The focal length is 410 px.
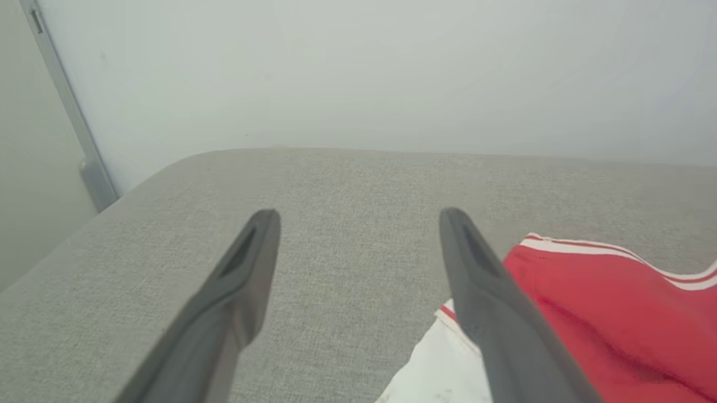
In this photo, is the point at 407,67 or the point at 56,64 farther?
the point at 56,64

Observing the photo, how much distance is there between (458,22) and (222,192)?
1.287ft

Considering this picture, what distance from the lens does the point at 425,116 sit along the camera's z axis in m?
0.637

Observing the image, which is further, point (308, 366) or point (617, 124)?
point (617, 124)

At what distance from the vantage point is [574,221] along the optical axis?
32.2 centimetres

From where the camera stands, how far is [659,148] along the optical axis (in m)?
0.584

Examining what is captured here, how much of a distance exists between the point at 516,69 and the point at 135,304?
21.45 inches

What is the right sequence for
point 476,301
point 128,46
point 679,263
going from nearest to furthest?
point 476,301, point 679,263, point 128,46

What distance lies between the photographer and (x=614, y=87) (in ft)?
1.814

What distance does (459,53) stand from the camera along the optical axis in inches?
22.64

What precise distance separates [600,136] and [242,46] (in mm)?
574

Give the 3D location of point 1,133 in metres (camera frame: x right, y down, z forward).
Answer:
(-0.568, -0.108, 0.639)

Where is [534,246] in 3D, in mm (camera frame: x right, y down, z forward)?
(120, 31, 271)

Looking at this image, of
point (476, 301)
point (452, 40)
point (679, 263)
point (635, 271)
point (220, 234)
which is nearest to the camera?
point (476, 301)

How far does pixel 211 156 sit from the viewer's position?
522mm

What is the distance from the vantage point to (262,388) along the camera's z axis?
0.747 feet

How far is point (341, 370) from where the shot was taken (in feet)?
0.760

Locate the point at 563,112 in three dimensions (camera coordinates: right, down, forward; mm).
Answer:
(306, -133, 588)

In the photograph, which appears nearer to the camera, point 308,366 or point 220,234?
point 308,366

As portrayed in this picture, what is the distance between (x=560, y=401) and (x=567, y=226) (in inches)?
11.63

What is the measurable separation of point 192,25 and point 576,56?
1.904ft

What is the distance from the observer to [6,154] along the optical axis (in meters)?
0.653

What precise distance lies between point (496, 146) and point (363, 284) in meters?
0.441
